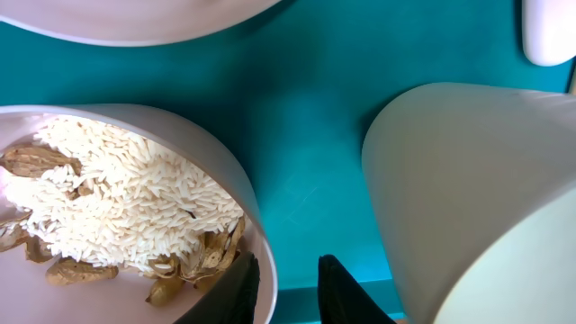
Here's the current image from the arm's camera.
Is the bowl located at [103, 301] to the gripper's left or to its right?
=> From what I can see, left.
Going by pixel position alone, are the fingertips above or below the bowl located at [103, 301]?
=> The fingertips appear above the bowl located at [103, 301] in the image.
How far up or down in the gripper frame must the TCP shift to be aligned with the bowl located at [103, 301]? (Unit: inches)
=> Go 2 inches down.
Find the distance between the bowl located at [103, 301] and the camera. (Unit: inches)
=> It's about 5 inches away.
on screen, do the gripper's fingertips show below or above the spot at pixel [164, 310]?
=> The gripper's fingertips appear above the spot at pixel [164, 310] in the photo.
